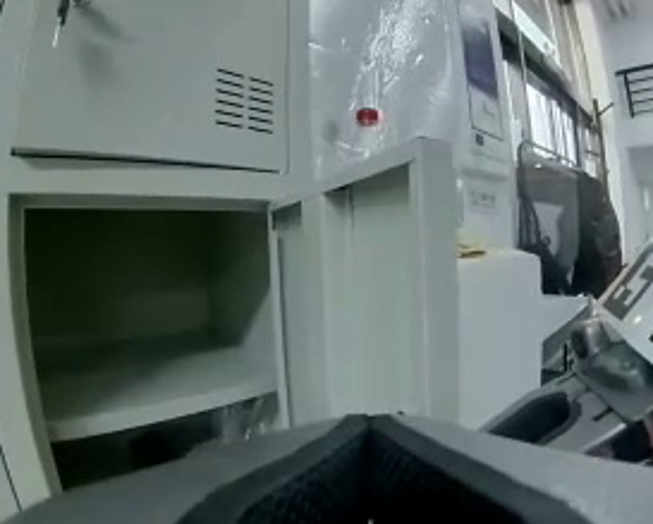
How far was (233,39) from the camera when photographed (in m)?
0.340

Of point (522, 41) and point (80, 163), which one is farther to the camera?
point (522, 41)

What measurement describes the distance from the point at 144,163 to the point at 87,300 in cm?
43.3

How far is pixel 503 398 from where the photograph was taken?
0.586 m

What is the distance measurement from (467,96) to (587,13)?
470.7 centimetres

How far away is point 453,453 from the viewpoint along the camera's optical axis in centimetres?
8.0

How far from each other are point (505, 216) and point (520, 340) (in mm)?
1176

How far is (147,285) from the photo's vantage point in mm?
664

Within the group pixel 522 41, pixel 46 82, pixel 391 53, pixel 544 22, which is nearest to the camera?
pixel 46 82

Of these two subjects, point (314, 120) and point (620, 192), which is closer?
point (314, 120)

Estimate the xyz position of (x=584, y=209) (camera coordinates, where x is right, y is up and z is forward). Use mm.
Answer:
(1298, 256, 1543)

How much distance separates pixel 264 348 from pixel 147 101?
1.219ft

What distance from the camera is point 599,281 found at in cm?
152.4

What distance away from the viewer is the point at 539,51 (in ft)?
8.649

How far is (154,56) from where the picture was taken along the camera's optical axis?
0.292m

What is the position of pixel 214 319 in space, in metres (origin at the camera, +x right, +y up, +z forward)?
(-0.225, -0.115, 0.709)

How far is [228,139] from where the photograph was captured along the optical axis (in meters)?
0.345

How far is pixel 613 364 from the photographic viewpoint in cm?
15.4

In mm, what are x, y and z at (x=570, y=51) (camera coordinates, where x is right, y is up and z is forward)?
(3142, 2745, 3639)

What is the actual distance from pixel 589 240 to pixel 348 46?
164.8 cm

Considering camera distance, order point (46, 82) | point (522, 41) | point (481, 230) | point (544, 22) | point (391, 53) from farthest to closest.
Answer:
point (544, 22) > point (522, 41) > point (481, 230) > point (391, 53) > point (46, 82)

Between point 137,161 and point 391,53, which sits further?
point 391,53

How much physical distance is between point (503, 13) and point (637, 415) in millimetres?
3173
